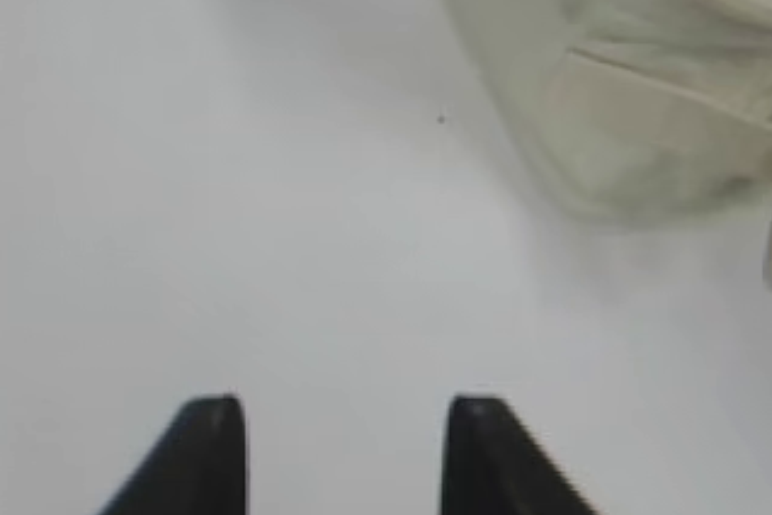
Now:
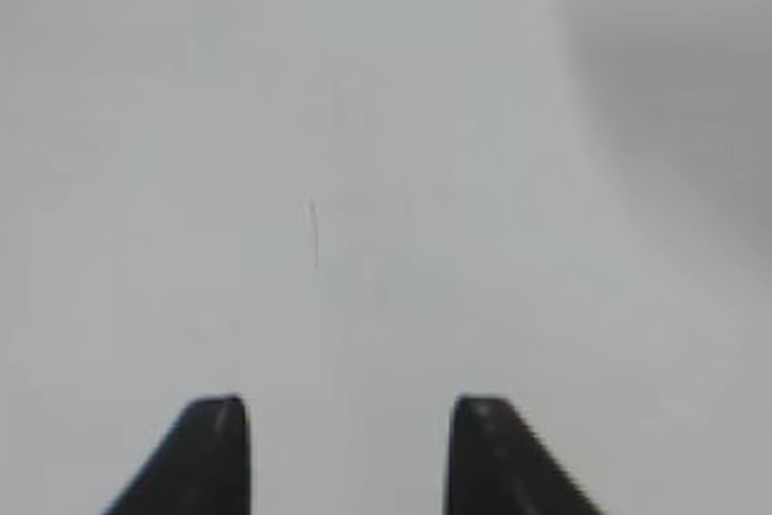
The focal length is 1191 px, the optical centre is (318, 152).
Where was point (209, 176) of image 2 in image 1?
out of view
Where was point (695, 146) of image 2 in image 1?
out of view
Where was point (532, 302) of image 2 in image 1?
[155, 229]
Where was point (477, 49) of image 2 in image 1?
out of view
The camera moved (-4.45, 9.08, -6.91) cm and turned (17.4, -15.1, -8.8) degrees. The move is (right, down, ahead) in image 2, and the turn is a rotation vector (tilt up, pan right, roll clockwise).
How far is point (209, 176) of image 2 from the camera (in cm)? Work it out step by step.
Match in image 1: out of view, so can't triangulate
Estimated depth ~ 50.8 cm
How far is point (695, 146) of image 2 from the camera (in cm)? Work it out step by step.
Match in image 1: out of view, so can't triangulate
Estimated depth ~ 51.4 cm
